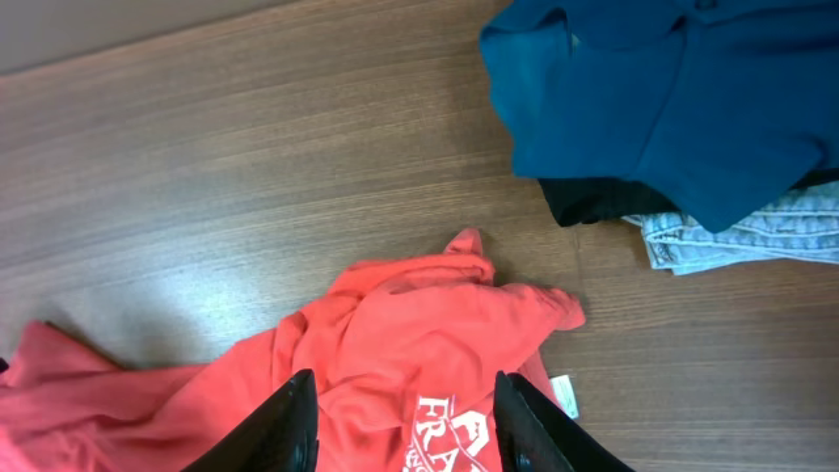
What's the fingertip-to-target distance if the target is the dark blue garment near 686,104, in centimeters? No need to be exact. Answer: approx. 28 cm
